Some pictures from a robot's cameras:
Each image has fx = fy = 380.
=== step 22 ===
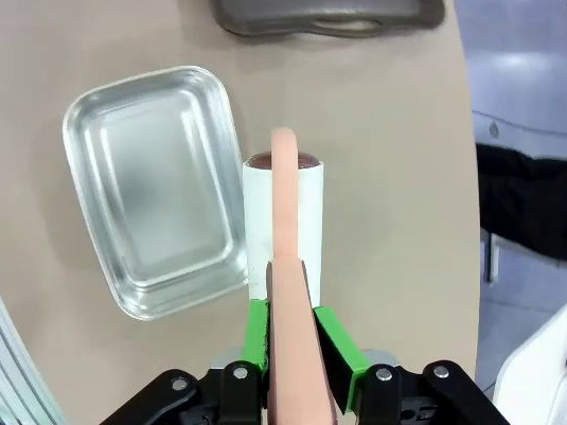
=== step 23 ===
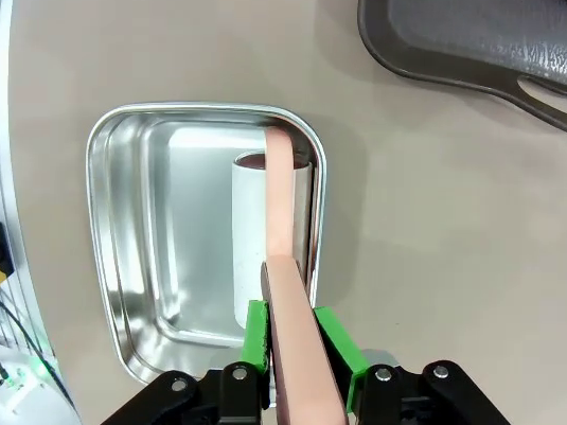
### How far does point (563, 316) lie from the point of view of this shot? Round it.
Estimated at 25 centimeters.

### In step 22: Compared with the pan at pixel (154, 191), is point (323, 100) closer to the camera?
No.

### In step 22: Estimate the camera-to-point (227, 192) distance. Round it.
About 35 centimeters.

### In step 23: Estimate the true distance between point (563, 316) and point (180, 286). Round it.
It comes to 31 centimeters.

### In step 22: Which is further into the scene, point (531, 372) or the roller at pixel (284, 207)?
Point (531, 372) is deeper.

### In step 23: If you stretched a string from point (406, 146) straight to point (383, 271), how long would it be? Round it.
Around 9 centimeters, point to point.

